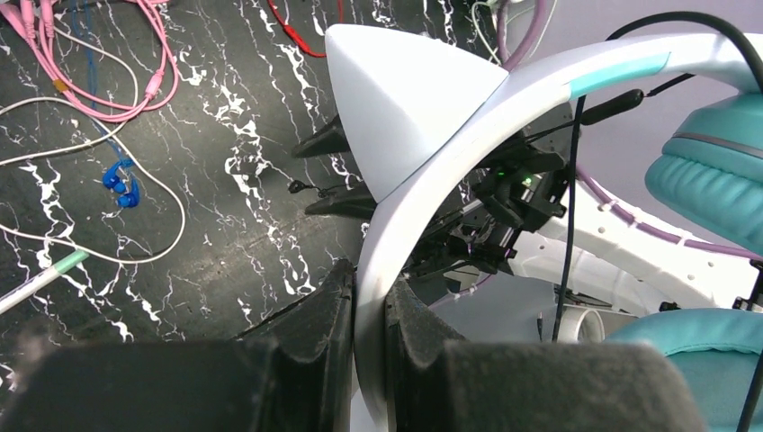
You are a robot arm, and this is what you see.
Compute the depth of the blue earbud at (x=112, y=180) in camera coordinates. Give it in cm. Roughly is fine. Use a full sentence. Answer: From the lens, the blue earbud at (x=112, y=180) is about 42 cm away.
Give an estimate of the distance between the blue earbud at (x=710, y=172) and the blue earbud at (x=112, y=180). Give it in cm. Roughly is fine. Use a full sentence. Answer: As the crow flies, the blue earbud at (x=710, y=172) to the blue earbud at (x=112, y=180) is 49 cm.
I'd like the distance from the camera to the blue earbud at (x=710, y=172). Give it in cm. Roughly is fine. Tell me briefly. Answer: The blue earbud at (x=710, y=172) sits 11 cm from the camera.
